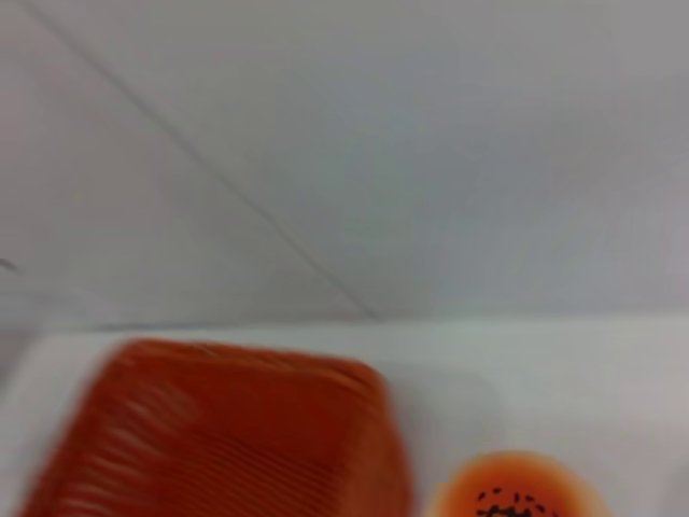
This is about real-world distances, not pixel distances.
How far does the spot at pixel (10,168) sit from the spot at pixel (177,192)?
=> 0.12m
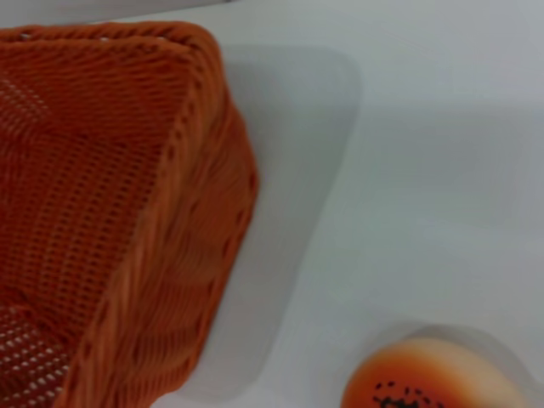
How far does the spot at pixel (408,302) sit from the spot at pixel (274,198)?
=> 0.11m
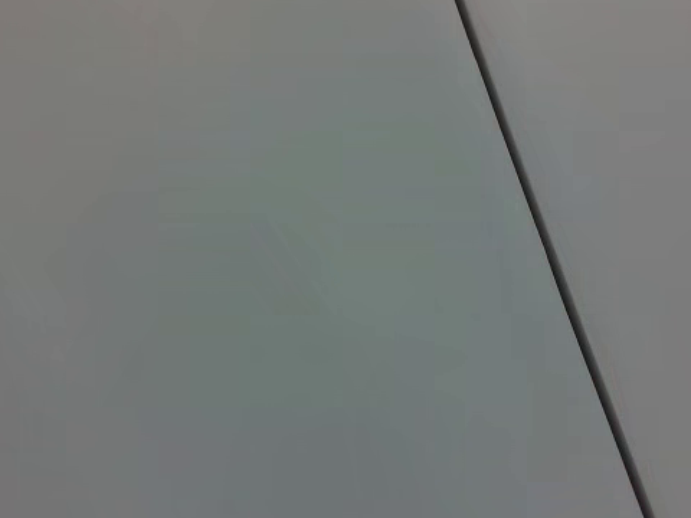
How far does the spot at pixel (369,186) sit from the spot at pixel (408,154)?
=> 0.02m
